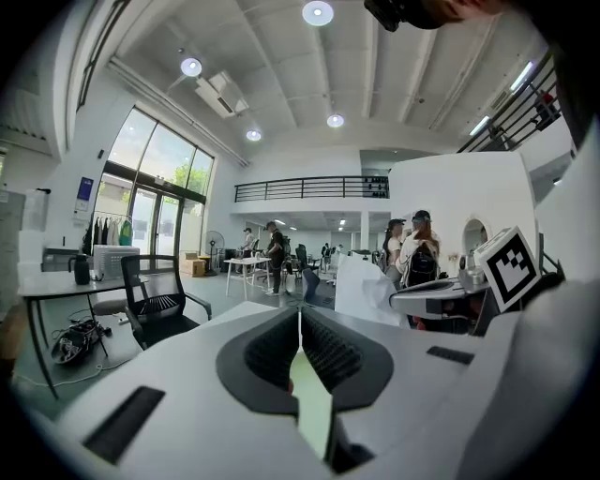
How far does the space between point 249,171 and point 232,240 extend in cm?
332.8

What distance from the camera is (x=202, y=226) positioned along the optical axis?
488.6 cm

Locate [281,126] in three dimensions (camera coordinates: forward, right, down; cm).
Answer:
(519.8, -76.0, -476.4)

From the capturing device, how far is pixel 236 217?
6355mm

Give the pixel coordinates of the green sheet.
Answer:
(308, 397)

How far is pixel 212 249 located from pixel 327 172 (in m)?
5.226

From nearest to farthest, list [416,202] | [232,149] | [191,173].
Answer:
[416,202], [191,173], [232,149]

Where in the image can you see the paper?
(362, 291)

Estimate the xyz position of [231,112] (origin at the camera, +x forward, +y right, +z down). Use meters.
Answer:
(3.248, -2.069, -3.754)

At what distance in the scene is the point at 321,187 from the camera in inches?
208.71

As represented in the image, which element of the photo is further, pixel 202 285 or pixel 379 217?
pixel 379 217

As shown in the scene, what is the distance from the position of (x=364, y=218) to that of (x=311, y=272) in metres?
3.742

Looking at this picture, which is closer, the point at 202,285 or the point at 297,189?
the point at 202,285

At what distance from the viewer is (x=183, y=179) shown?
3.925 m

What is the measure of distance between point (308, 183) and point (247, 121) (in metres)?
3.642

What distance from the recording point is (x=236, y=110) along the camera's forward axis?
12.043 ft

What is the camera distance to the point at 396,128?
14.628 ft

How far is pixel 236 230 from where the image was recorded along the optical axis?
20.941 ft

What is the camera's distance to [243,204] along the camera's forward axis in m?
5.894
